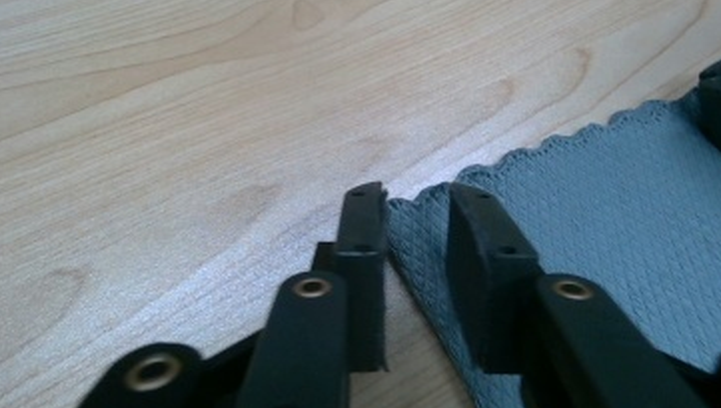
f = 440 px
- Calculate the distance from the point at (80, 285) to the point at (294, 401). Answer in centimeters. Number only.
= 8.3
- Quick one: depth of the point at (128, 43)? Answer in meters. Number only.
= 0.142
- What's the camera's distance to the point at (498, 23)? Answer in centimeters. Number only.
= 15.3
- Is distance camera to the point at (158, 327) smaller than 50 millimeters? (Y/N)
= N.
